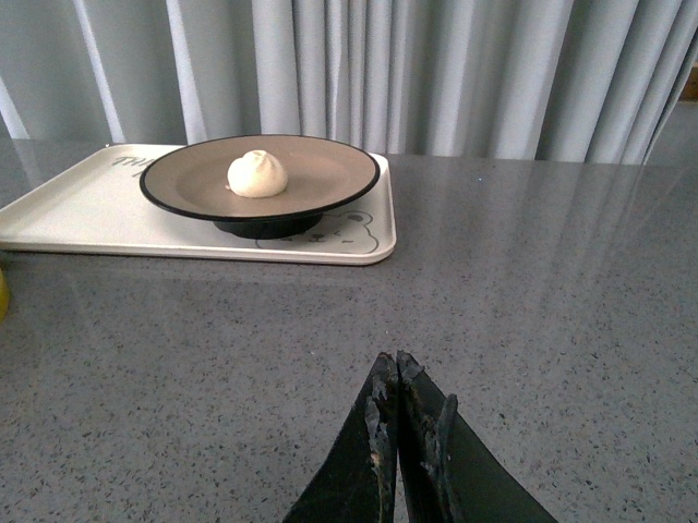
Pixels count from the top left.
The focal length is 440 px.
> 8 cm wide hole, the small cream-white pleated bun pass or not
yes
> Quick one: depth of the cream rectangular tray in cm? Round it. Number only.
46
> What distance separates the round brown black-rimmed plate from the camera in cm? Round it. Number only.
48
